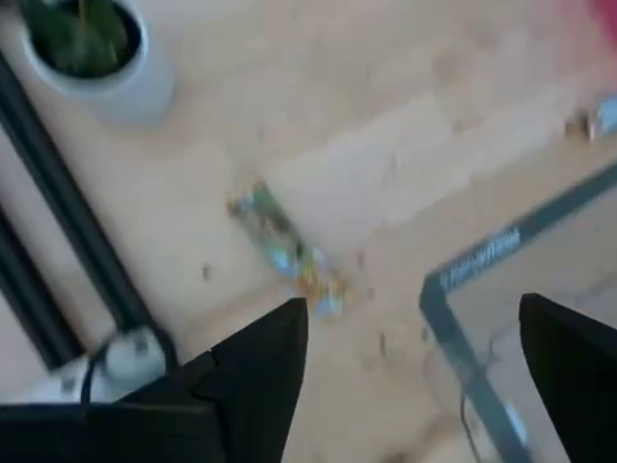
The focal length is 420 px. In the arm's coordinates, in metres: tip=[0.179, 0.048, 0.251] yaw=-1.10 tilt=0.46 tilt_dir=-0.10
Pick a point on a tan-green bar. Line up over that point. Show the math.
Tan-green bar: at (284, 251)
Spot straight below the gripper: (309, 269)
Gap right in the image ≈ -0.020 m
Gap up in the image ≈ 0.015 m
Image right, in the arm's axes = (cos(yaw), sin(yaw)) = (cos(-1.10), sin(-1.10)) = (0.454, -0.891)
Image up, in the arm's axes = (-sin(yaw), cos(yaw)) = (0.891, 0.454)
Move = gap right × image right + gap up × image up = -0.020 × (0.454, -0.891) + 0.015 × (0.891, 0.454) = (0.004, 0.025) m
Target = tip + move = (0.179, 0.048) + (0.004, 0.025) = (0.183, 0.073) m
Distance to move = √(0.004² + 0.025²) = 0.025 m
Lined up before moving (within 0.02 m)? 0.025 ≥ 0.02, so no
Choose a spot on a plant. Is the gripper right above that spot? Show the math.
Plant: at (86, 52)
Spot straight below the gripper: (309, 269)
Gap right in the image ≈ -0.147 m
Gap up in the image ≈ 0.142 m
Image right, in the arm's axes = (cos(yaw), sin(yaw)) = (cos(-1.10), sin(-1.10)) = (0.454, -0.891)
Image up, in the arm's axes = (-sin(yaw), cos(yaw)) = (0.891, 0.454)
Move = gap right × image right + gap up × image up = -0.147 × (0.454, -0.891) + 0.142 × (0.891, 0.454) = (0.060, 0.195) m
Target = tip + move = (0.179, 0.048) + (0.060, 0.195) = (0.239, 0.243) m
Distance to move = √(0.060² + 0.195²) = 0.204 m
Lined up (within 0.02 m)? 0.204 ≥ 0.02, so no
